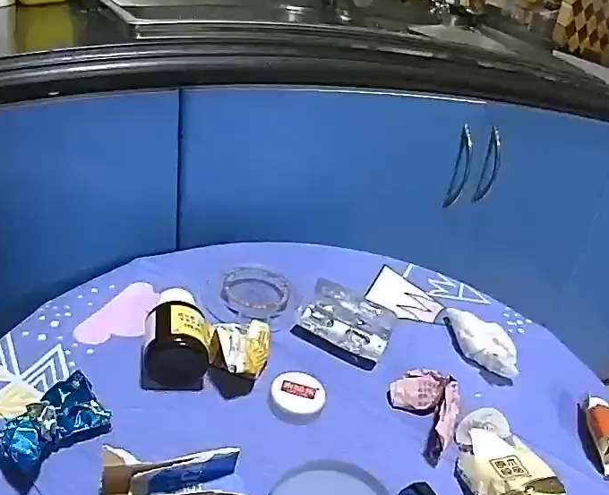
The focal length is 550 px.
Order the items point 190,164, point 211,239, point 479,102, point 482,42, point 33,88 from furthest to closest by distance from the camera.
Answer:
point 482,42
point 479,102
point 211,239
point 190,164
point 33,88

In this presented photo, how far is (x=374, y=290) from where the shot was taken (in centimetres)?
51.5

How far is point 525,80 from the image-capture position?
26.52 inches

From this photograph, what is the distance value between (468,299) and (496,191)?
10.60 inches

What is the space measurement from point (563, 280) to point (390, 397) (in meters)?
0.714

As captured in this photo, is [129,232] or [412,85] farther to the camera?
[412,85]

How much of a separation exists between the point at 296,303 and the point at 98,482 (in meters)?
0.235

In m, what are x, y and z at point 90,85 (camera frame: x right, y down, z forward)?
(-0.177, -0.148, 0.445)

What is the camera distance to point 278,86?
0.528 metres

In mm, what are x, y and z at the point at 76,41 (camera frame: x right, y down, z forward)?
(-197, -199, 459)

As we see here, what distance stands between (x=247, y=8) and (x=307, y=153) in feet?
1.576

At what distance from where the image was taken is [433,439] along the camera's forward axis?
37.3 cm

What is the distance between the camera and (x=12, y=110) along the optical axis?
0.421m

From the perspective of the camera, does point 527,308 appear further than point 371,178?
Yes

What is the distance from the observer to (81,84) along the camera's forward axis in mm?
442

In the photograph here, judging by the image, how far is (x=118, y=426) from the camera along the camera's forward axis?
32.7cm

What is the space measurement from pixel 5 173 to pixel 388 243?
1.499 feet

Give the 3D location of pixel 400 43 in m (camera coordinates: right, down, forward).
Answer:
(0.123, -0.241, 0.622)

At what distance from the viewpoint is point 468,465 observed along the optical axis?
0.344 m

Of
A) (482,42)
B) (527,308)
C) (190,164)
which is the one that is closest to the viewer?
(190,164)

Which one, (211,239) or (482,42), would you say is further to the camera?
(482,42)

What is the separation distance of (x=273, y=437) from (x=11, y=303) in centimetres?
33.9

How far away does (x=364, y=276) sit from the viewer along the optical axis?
53.3cm
